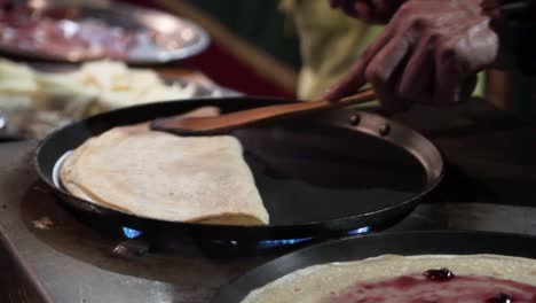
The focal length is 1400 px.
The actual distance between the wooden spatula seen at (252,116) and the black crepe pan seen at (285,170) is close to 6.9 cm.
